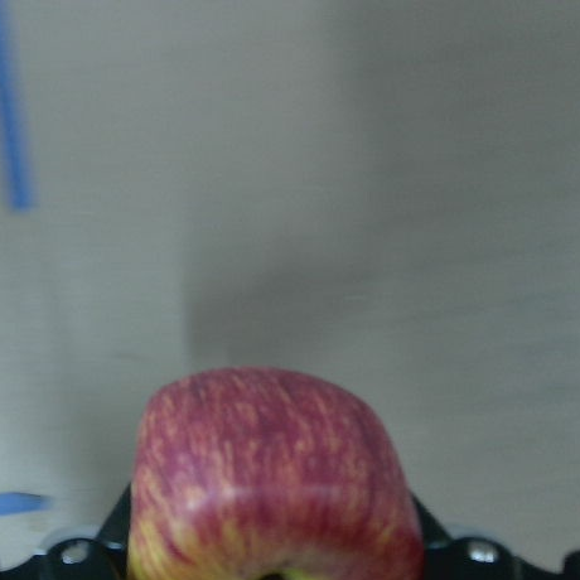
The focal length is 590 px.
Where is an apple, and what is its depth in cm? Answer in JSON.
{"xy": [272, 498], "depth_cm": 10.4}
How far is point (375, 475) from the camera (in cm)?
11.1
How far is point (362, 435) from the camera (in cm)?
11.6
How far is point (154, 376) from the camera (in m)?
0.253
